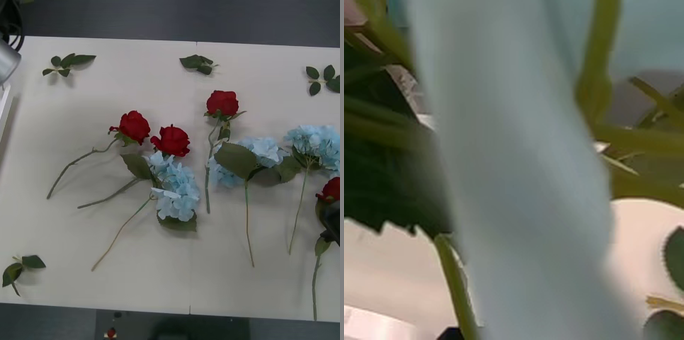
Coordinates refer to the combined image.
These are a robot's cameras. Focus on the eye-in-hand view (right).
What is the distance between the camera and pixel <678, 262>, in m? 0.399 m
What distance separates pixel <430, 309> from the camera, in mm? 448 mm
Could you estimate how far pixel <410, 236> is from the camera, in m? 0.481 m
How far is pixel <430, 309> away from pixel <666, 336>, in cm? 16.5 cm
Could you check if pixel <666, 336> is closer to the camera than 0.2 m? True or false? False
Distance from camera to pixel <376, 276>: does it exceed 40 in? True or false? False
